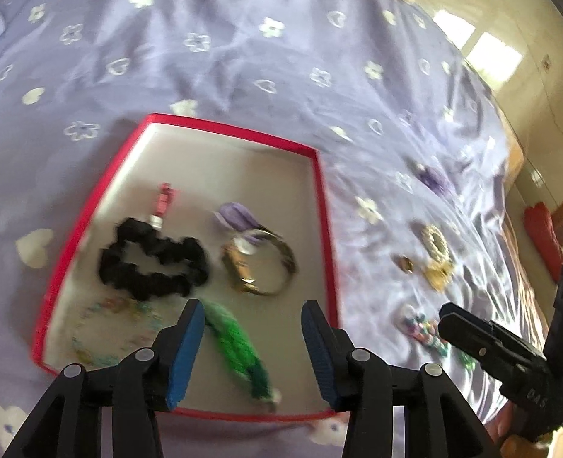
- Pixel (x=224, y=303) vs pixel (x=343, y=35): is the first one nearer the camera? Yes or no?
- yes
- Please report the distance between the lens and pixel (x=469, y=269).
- 379 mm
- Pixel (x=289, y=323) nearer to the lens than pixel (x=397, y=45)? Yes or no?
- yes
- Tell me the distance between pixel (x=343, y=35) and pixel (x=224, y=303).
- 549 mm
